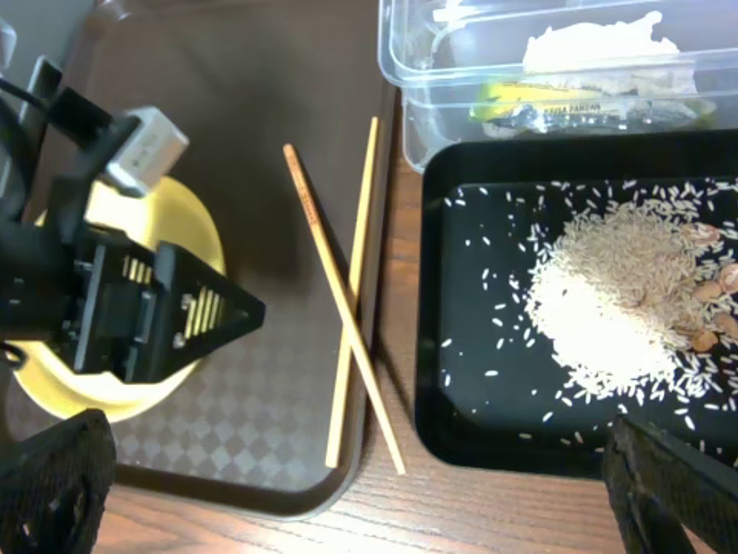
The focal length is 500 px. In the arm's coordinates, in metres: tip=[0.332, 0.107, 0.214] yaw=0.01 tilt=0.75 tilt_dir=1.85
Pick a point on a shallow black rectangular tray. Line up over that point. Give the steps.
Shallow black rectangular tray: pixel (474, 413)
Spot straight below the gripper: (443, 436)
Offset right in the picture ≈ 0.018 m
Offset up in the picture ≈ 0.013 m
Picture right, in the arm's axes = (cos(yaw), sin(yaw)) = (cos(0.01), sin(0.01)) = (1.000, 0.010)
Picture up, in the arm's axes = (-sin(yaw), cos(yaw)) = (-0.010, 1.000)
Move = offset right · picture right + offset up · picture up = 0.018 · (1.000, 0.010) + 0.013 · (-0.010, 1.000) = (0.018, 0.013) m
New position = tip + move = (0.332, 0.107) + (0.018, 0.013) = (0.350, 0.120) m
Distance to move = √(0.018² + 0.013²) = 0.022 m
Lined up already (within 0.02 m)? 0.022 ≥ 0.02, so no
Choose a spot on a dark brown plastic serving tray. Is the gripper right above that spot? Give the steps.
Dark brown plastic serving tray: pixel (255, 70)
Spot straight below the gripper: (443, 436)
Offset right in the picture ≈ -0.136 m
Offset up in the picture ≈ 0.280 m
Picture right, in the arm's axes = (cos(yaw), sin(yaw)) = (cos(0.01), sin(0.01)) = (1.000, 0.010)
Picture up, in the arm's axes = (-sin(yaw), cos(yaw)) = (-0.010, 1.000)
Move = offset right · picture right + offset up · picture up = -0.136 · (1.000, 0.010) + 0.280 · (-0.010, 1.000) = (-0.139, 0.279) m
New position = tip + move = (0.332, 0.107) + (-0.139, 0.279) = (0.193, 0.386) m
Distance to move = √((-0.139)² + 0.279²) = 0.312 m
Lined up (within 0.02 m)? 0.312 ≥ 0.02, so no
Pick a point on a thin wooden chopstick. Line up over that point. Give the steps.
Thin wooden chopstick: pixel (334, 277)
Spot straight below the gripper: (443, 436)
Offset right in the picture ≈ -0.067 m
Offset up in the picture ≈ 0.101 m
Picture right, in the arm's axes = (cos(yaw), sin(yaw)) = (cos(0.01), sin(0.01)) = (1.000, 0.010)
Picture up, in the arm's axes = (-sin(yaw), cos(yaw)) = (-0.010, 1.000)
Move = offset right · picture right + offset up · picture up = -0.067 · (1.000, 0.010) + 0.101 · (-0.010, 1.000) = (-0.068, 0.100) m
New position = tip + move = (0.332, 0.107) + (-0.068, 0.100) = (0.264, 0.207) m
Distance to move = √((-0.068)² + 0.100²) = 0.121 m
Lined up already (within 0.02 m)? 0.121 ≥ 0.02, so no
